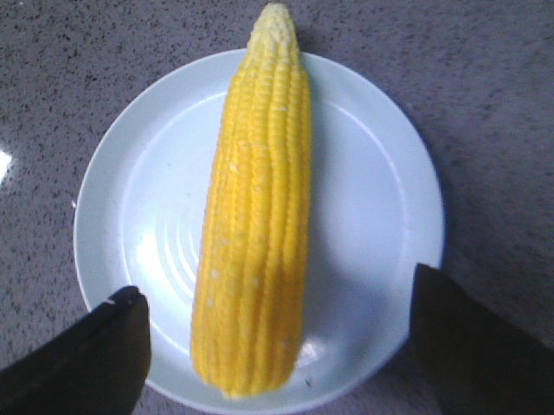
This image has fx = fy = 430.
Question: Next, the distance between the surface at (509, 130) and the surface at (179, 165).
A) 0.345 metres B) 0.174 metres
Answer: B

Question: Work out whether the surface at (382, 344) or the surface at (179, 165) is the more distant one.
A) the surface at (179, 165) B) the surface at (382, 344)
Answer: A

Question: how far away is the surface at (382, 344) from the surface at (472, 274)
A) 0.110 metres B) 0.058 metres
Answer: B

